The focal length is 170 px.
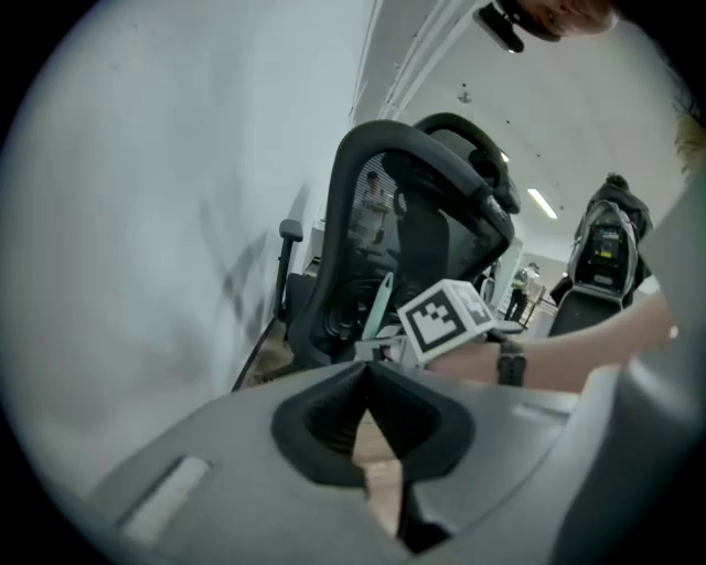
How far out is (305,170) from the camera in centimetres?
84.4

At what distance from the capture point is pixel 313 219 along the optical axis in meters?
1.680

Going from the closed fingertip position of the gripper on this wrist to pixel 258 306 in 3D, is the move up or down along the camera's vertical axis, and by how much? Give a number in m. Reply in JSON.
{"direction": "down", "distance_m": 0.068}

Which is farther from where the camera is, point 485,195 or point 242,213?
point 242,213

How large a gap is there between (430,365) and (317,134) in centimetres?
116.6

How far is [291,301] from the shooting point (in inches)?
24.12

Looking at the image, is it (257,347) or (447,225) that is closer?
(447,225)

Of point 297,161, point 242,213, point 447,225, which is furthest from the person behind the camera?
point 297,161

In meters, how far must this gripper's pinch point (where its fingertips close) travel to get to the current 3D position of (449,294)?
0.115

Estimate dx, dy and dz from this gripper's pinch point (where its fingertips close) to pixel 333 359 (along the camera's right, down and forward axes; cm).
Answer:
(-8.5, 18.9, 37.7)

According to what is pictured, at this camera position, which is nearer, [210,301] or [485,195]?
[485,195]

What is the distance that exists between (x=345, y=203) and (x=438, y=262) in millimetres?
318

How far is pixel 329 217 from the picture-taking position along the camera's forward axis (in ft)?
0.885

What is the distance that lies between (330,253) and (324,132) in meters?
1.129

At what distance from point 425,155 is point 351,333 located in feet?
1.468

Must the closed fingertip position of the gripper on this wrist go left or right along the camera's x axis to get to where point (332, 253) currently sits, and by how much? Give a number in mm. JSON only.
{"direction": "left", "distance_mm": 57}

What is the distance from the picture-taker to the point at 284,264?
0.569 metres

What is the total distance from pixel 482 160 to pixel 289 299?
27.72 inches

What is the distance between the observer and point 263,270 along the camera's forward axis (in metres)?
0.702

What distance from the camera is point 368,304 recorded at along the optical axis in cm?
46.8

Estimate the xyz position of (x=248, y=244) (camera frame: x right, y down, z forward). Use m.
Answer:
(-0.373, -0.126, 0.499)

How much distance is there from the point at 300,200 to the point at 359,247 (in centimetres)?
85.4

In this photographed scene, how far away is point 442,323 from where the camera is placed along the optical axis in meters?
0.162

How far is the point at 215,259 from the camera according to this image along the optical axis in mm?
342

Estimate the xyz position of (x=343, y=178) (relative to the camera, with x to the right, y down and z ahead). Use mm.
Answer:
(-21, -148, 215)

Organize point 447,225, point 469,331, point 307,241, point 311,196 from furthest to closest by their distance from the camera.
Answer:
1. point 307,241
2. point 311,196
3. point 447,225
4. point 469,331

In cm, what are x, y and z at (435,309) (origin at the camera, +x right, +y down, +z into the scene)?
(8.4, 3.1, 17.2)
